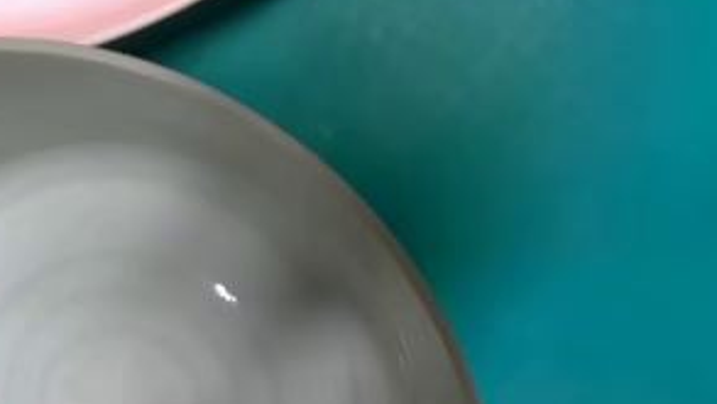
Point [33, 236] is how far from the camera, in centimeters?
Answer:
12.9 cm
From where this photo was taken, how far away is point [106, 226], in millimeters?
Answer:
129 mm
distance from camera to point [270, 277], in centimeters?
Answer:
12.9 cm
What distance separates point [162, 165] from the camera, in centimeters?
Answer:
12.4 cm
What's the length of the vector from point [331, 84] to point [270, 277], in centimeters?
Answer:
3.4 cm
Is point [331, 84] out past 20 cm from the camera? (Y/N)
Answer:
N
